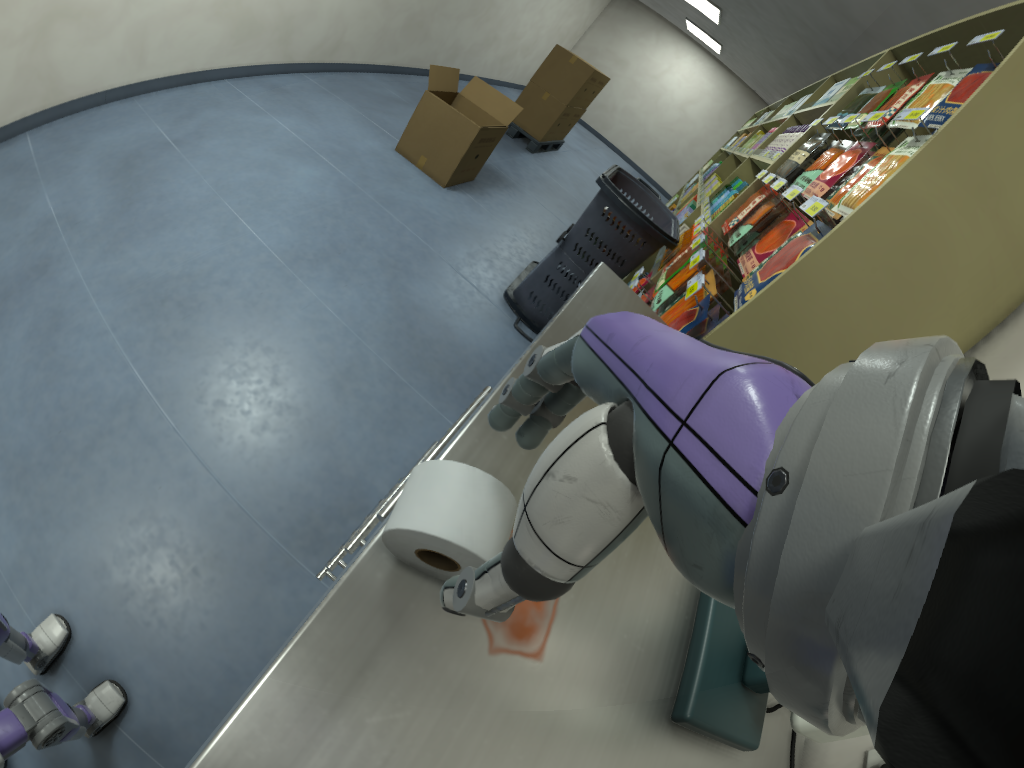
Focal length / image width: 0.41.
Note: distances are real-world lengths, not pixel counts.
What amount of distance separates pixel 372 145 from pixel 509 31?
3.400 meters

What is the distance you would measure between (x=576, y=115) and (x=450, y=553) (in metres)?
4.566

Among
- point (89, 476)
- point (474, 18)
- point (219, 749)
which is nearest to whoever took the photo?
point (219, 749)

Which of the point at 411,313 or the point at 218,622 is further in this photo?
the point at 411,313

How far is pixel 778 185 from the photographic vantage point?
2.701 feet

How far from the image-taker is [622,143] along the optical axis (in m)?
5.987

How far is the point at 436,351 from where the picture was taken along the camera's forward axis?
1.571 meters

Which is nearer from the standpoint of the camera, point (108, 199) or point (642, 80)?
point (108, 199)

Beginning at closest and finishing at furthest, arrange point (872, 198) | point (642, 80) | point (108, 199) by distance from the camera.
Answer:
point (872, 198)
point (108, 199)
point (642, 80)

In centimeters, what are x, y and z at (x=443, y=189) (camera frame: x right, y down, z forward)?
(-41.0, -116.4, 228.9)

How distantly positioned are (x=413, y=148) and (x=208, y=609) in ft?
8.162

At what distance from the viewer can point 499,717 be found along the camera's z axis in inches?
7.26

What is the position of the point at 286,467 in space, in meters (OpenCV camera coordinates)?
(-0.625, 0.231, 1.025)

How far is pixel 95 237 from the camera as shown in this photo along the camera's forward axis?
91.1 cm

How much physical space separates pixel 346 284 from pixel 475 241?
0.875 meters

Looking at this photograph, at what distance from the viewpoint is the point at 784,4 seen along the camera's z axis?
1545mm

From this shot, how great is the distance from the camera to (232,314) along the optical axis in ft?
3.774

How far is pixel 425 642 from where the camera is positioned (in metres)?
0.192

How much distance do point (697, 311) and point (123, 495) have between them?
1432mm

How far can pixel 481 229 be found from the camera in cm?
225.2

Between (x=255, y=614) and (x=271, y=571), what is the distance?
0.404 ft

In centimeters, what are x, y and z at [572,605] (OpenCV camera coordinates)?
(4.1, 15.0, 25.4)

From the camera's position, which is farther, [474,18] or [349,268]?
[474,18]
